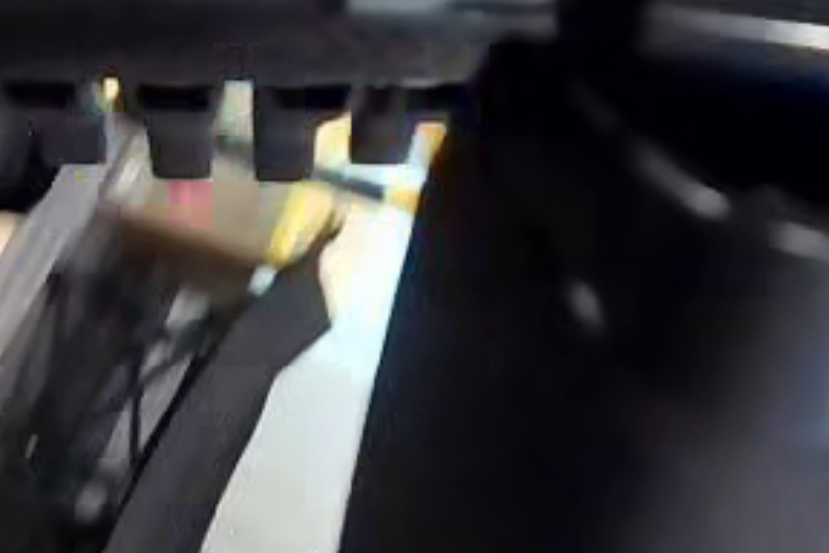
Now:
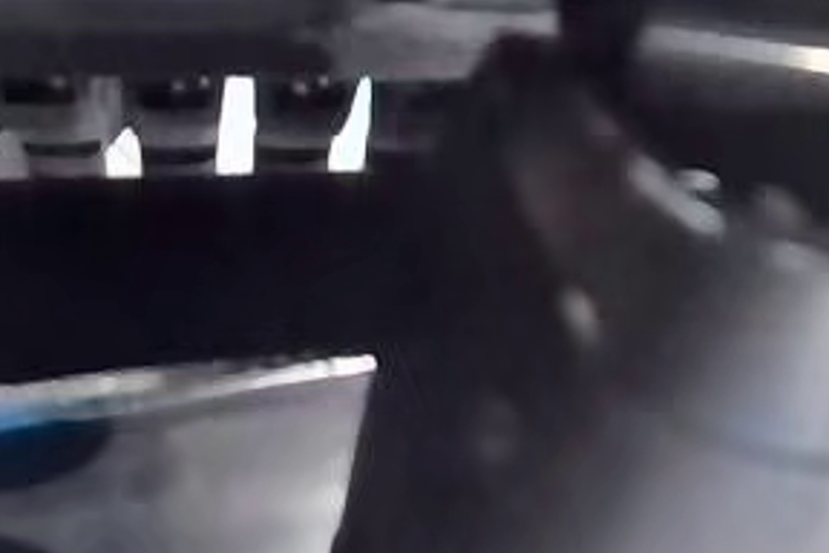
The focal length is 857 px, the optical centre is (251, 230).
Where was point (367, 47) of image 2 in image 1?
on the gripper
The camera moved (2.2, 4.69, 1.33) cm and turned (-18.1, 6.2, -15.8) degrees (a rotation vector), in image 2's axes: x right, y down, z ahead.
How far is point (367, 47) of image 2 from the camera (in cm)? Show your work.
Same point in image 1: it moves with the camera, so can't triangulate
Depth by eye ≈ 7.3 cm
